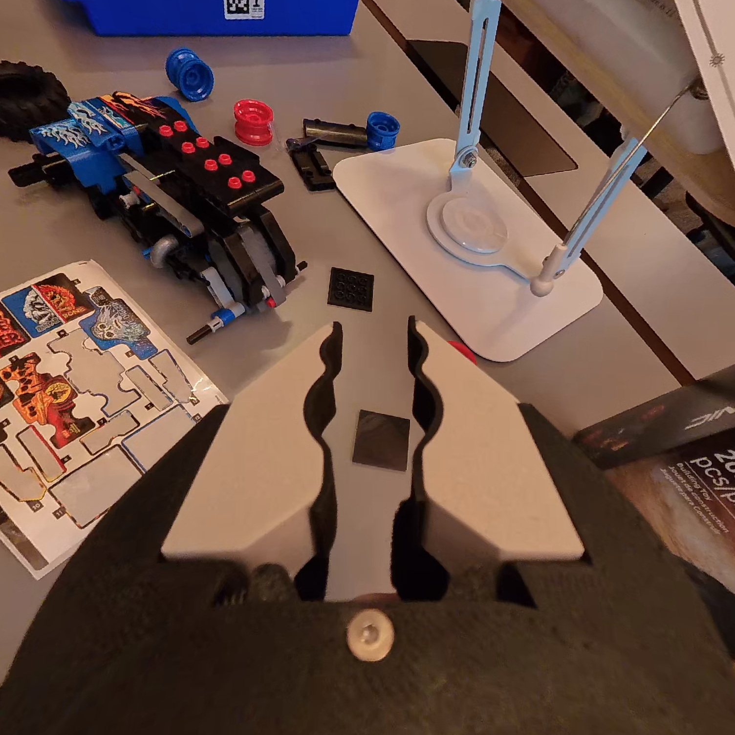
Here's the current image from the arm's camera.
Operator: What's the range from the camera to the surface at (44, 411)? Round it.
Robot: Maybe 20 cm.
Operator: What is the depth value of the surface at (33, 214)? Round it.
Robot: It's roughly 25 cm from the lens.
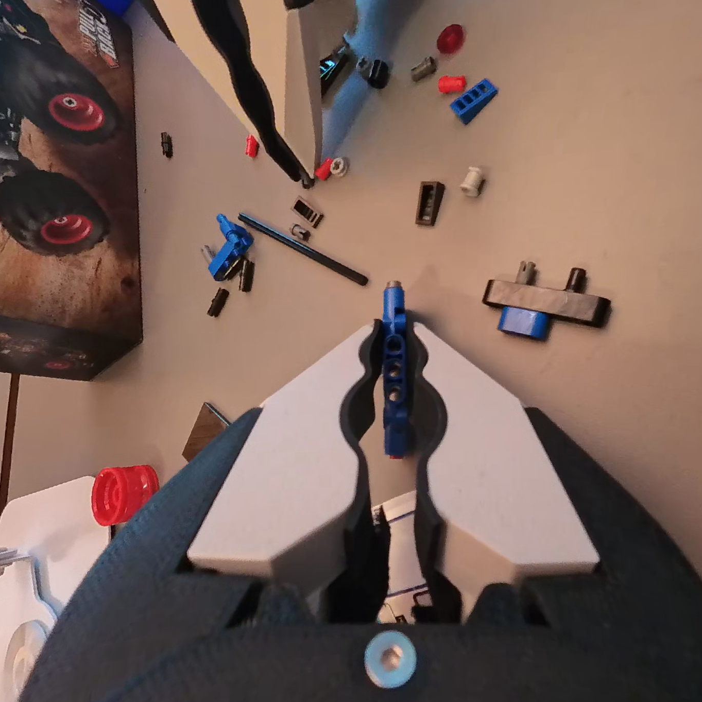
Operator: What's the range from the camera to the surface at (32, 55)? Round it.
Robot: Maybe 28 cm.
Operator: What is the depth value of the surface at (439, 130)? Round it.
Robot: It's roughly 17 cm from the lens.
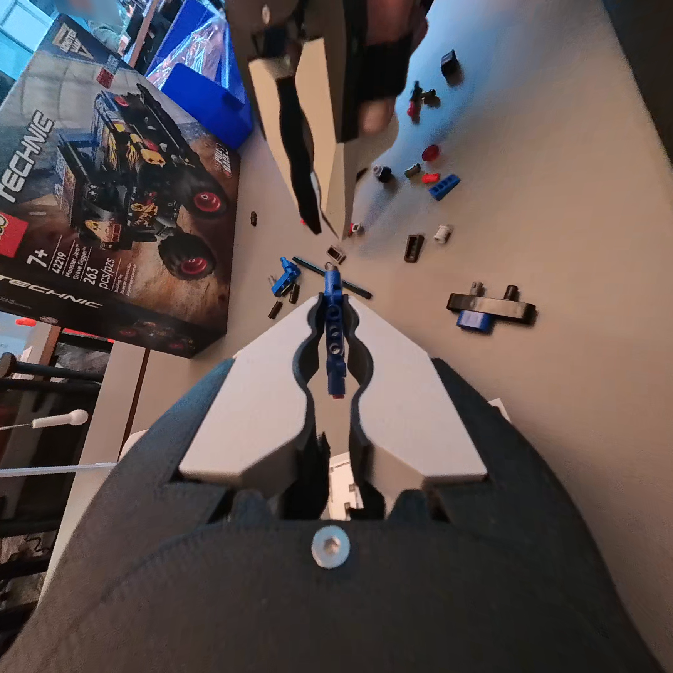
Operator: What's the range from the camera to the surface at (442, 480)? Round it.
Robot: Maybe 6 cm.
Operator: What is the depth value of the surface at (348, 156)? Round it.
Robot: It's roughly 17 cm from the lens.
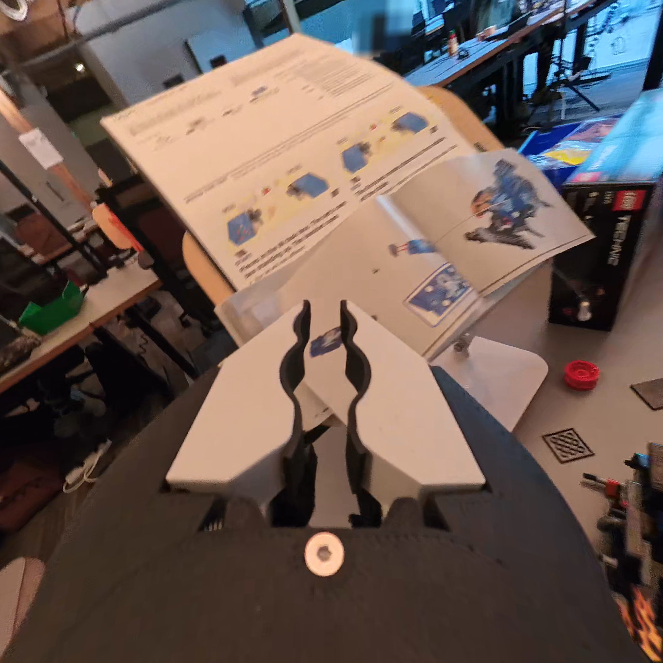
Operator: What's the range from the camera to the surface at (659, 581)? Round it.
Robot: Maybe 21 cm.
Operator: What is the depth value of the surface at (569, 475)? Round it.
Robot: It's roughly 31 cm from the lens.
